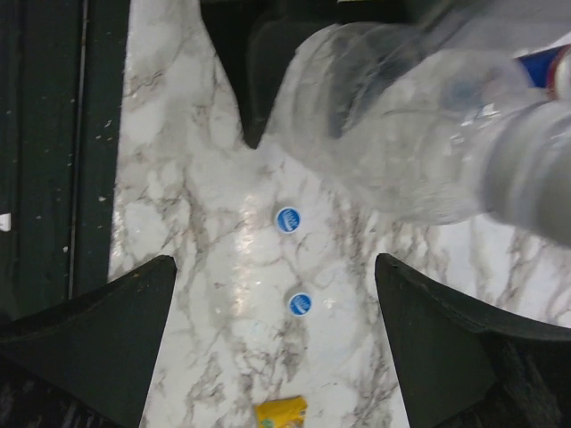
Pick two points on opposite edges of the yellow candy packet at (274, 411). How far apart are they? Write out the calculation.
True span ≈ 5.9 cm
Edges: (255, 411), (305, 411)
Apparent span = 305 - 255 = 50 px
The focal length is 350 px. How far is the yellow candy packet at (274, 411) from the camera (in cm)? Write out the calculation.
Distance = focal length · true span / apparent span = 350 · 5.9 / 50 = 41.3 cm
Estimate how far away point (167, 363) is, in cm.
37.9
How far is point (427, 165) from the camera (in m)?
0.095
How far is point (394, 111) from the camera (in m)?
0.098
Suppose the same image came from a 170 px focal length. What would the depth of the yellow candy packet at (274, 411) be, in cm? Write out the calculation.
Distance = focal length · true span / apparent span = 170 · 5.9 / 50 = 20.1 cm
